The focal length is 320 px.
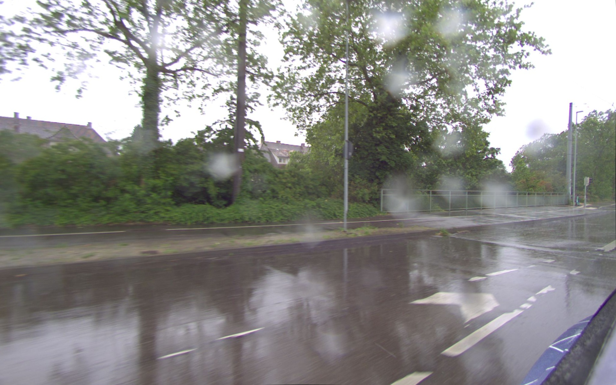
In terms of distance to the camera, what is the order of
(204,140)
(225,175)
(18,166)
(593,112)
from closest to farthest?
1. (18,166)
2. (225,175)
3. (204,140)
4. (593,112)

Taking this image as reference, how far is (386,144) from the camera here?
56.4ft

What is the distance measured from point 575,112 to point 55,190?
49024 millimetres

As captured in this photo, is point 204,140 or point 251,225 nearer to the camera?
point 251,225

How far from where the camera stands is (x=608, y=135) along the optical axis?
43525mm

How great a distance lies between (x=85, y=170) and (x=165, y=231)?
3.95 meters

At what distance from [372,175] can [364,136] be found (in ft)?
7.14

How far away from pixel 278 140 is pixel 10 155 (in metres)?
61.7

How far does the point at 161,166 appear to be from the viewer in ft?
40.1

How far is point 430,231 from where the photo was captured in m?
11.6

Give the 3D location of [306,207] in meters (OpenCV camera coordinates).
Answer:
(0.11, 0.80, 14.05)

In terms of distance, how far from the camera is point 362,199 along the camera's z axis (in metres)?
17.4

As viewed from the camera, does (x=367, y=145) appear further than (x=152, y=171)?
Yes

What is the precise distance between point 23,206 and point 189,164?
5.25m

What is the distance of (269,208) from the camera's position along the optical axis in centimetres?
1331

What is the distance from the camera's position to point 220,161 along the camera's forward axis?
590 inches

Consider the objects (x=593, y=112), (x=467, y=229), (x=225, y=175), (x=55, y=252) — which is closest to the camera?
(x=55, y=252)

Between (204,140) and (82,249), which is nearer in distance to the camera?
(82,249)

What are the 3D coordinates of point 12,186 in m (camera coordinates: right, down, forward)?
(-9.53, -0.08, 10.40)

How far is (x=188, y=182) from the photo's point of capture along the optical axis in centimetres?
1239

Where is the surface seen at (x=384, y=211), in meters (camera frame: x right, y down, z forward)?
(4.24, 1.14, 16.75)

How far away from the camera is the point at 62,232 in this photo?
1025 centimetres

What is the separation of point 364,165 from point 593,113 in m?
48.8
